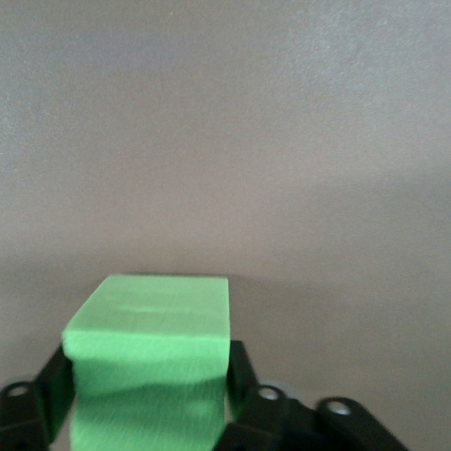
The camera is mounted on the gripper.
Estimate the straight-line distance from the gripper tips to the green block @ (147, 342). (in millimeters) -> The green block @ (147, 342) is 47 millimeters away.
